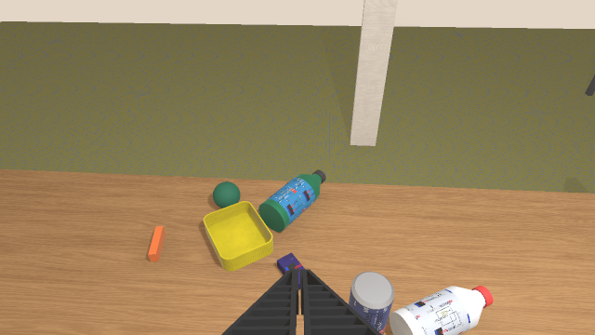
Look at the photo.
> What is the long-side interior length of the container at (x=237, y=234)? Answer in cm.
12.0
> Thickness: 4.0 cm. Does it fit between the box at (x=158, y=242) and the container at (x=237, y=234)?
Yes.
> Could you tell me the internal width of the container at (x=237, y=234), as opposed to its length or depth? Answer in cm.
9.4
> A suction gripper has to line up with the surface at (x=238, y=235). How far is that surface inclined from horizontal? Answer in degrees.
0
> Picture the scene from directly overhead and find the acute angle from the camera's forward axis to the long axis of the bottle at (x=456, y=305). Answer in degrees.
67
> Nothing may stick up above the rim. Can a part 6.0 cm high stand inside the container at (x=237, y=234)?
No.
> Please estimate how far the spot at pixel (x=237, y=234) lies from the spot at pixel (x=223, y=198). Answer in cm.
8.0
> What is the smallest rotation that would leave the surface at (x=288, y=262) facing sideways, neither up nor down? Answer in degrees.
90
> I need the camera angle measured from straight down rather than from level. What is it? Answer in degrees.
53
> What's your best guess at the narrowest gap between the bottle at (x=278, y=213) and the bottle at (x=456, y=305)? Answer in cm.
23.8
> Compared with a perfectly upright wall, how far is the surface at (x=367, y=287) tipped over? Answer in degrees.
90
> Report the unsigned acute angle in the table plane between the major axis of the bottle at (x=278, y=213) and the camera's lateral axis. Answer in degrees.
52
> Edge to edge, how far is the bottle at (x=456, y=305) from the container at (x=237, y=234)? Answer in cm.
23.0
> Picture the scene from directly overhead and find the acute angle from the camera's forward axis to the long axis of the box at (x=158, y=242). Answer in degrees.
7
